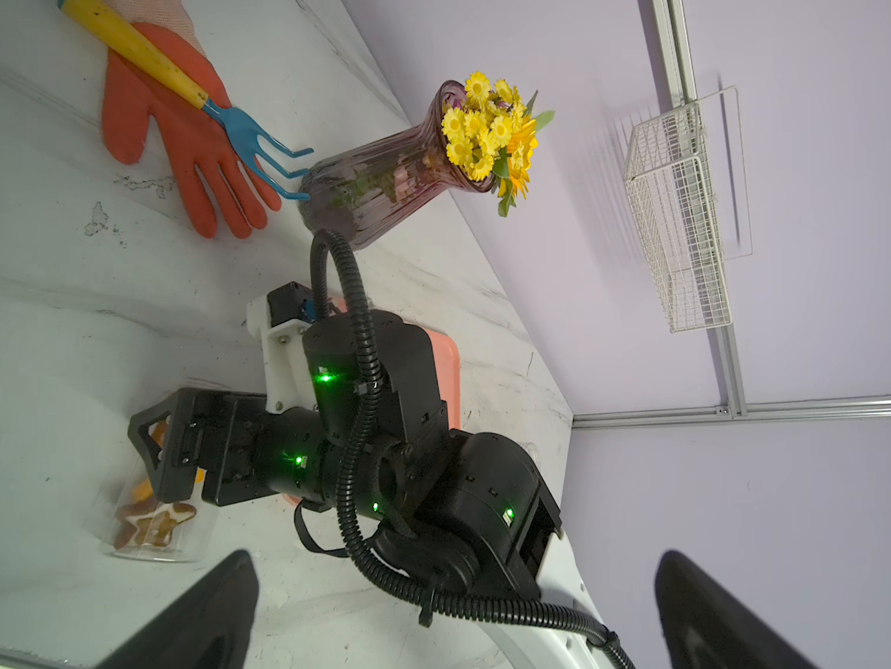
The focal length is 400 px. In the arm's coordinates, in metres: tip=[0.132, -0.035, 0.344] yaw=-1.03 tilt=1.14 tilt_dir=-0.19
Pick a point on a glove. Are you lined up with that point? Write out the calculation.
Glove: at (194, 136)
Spot straight below the gripper: (73, 505)
Gap right in the picture ~ 0.017 m
Gap up in the picture ~ 0.295 m
Picture right, in the arm's axes = (cos(yaw), sin(yaw)) = (cos(-1.03), sin(-1.03)) = (0.515, -0.857)
Picture up, in the arm's axes = (-sin(yaw), cos(yaw)) = (0.857, 0.515)
Move = gap right * picture right + gap up * picture up = 0.017 * (0.515, -0.857) + 0.295 * (0.857, 0.515) = (0.262, 0.137) m
Goal = tip + move = (0.132, -0.035) + (0.262, 0.137) = (0.394, 0.102) m
Length of the move = sqrt(0.262**2 + 0.137**2) = 0.296 m
Lined up (within 0.02 m)? 0.296 >= 0.02, so no
